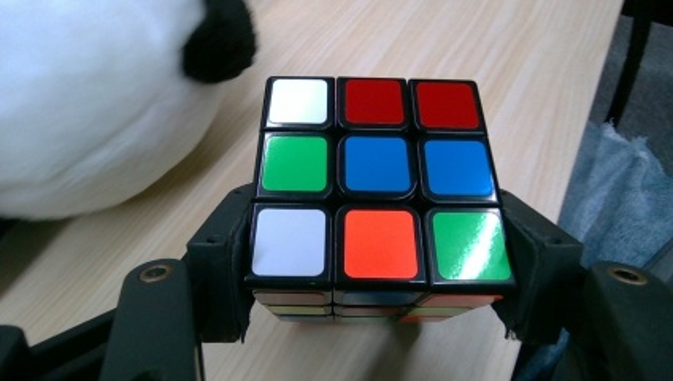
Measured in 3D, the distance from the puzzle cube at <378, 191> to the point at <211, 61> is sixty-eight millimetres.
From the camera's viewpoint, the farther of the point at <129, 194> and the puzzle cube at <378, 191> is the point at <129, 194>.
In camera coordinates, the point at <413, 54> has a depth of one hundred ninety-two millimetres.
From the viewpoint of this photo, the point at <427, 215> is seventy-two millimetres away.
